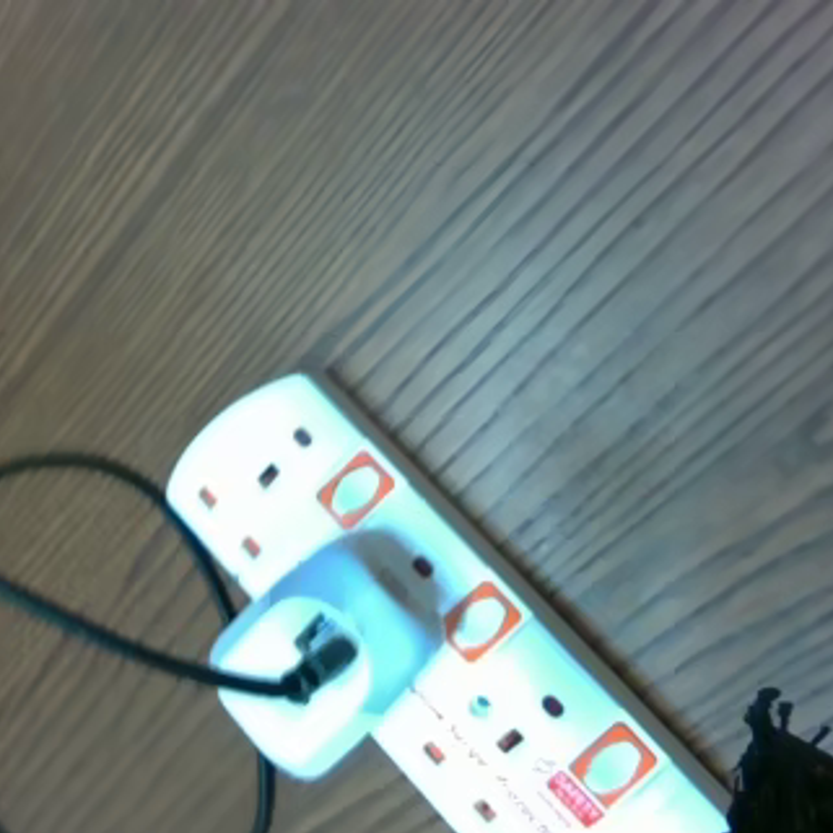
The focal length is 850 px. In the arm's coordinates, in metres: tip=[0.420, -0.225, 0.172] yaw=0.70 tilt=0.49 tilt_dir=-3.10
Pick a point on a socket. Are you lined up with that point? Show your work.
Socket: pixel (546, 764)
Spot straight below the gripper: (565, 507)
Offset right in the picture ≈ 0.001 m
Offset up in the picture ≈ -0.072 m
Picture right, in the arm's axes = (cos(yaw), sin(yaw)) = (cos(0.70), sin(0.70)) = (0.765, 0.644)
Picture up, in the arm's axes = (-sin(yaw), cos(yaw)) = (-0.644, 0.765)
Move = offset right * picture right + offset up * picture up = 0.001 * (0.765, 0.644) + (-0.072) * (-0.644, 0.765) = (0.047, -0.054) m
New position = tip + move = (0.420, -0.225) + (0.047, -0.054) = (0.467, -0.279) m
Distance to move = sqrt(0.047^2 + (-0.054)^2) = 0.072 m
Lined up (within 0.02 m)? 0.072 >= 0.02, so no
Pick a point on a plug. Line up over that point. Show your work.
Plug: pixel (333, 626)
Spot straight below the gripper: (565, 507)
Offset right in the picture ≈ -0.052 m
Offset up in the picture ≈ -0.027 m
Picture right, in the arm's axes = (cos(yaw), sin(yaw)) = (cos(0.70), sin(0.70)) = (0.765, 0.644)
Picture up, in the arm's axes = (-sin(yaw), cos(yaw)) = (-0.644, 0.765)
Move = offset right * picture right + offset up * picture up = -0.052 * (0.765, 0.644) + (-0.027) * (-0.644, 0.765) = (-0.022, -0.054) m
New position = tip + move = (0.420, -0.225) + (-0.022, -0.054) = (0.398, -0.279) m
Distance to move = sqrt((-0.022)^2 + (-0.054)^2) = 0.058 m
Lined up already (within 0.02 m)? 0.058 >= 0.02, so no
